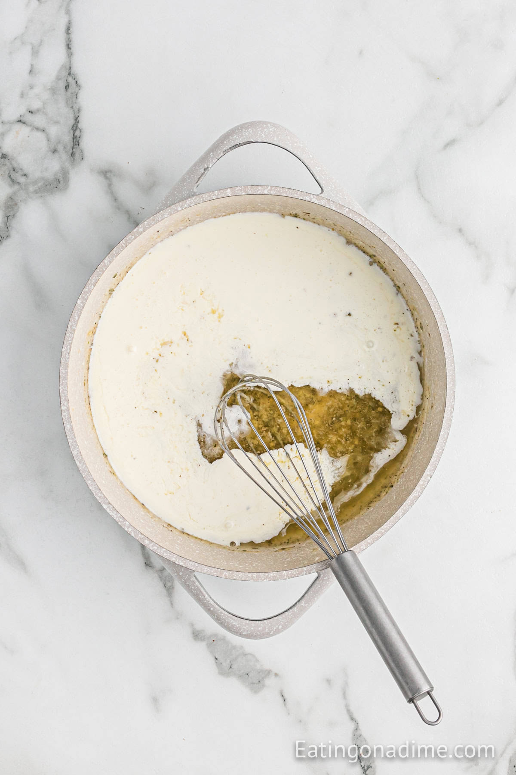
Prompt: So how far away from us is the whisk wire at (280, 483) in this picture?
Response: 58.7 cm

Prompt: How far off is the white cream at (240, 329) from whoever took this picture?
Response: 58.7 cm

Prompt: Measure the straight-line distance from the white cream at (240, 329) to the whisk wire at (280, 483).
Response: 10.7 cm

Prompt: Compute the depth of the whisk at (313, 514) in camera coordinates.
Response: 60.8 cm

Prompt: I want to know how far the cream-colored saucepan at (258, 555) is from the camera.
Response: 59.2 cm

